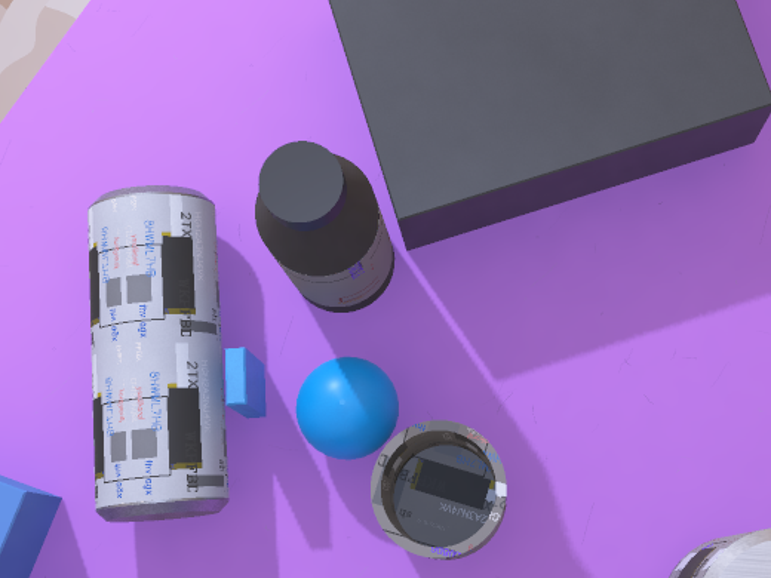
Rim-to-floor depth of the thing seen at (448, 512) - 6.5 centimeters
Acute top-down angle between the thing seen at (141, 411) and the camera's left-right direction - 86 deg
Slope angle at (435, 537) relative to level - 0 deg
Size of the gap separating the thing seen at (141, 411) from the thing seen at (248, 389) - 0.5 centimeters
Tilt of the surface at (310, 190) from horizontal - 0 deg
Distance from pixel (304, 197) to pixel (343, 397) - 11.0 centimeters
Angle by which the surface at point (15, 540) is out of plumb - 0 deg
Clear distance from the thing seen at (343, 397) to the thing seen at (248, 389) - 1.6 centimeters
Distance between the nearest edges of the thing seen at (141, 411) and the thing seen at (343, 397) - 2.9 centimeters
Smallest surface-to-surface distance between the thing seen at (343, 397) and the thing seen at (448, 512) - 0.7 centimeters
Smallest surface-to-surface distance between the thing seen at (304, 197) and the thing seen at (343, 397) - 2.3 centimeters
